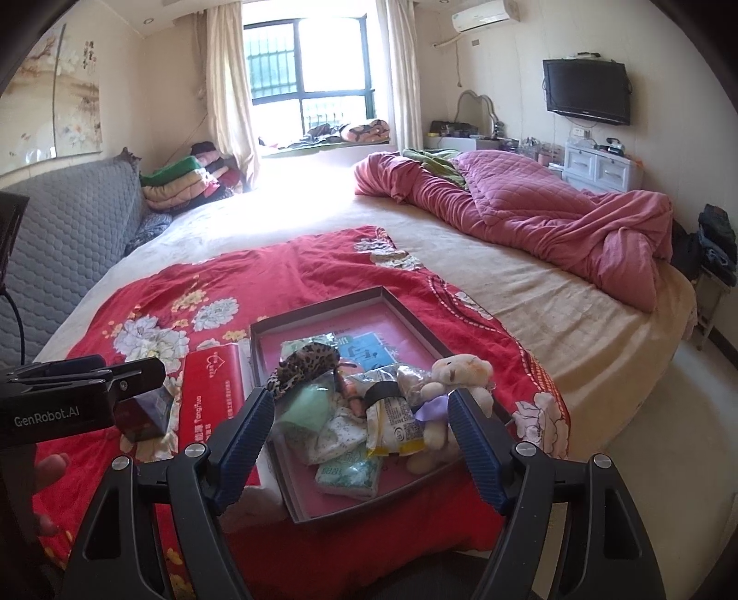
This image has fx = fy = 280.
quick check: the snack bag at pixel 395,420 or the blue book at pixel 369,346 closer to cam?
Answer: The snack bag
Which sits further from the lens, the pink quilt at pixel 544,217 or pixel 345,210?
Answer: Pixel 345,210
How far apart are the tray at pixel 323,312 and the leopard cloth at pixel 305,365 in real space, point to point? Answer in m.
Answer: Around 0.179 metres
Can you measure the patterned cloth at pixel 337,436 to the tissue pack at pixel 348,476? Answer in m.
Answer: Around 0.038 metres
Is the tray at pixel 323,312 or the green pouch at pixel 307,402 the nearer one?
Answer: The green pouch
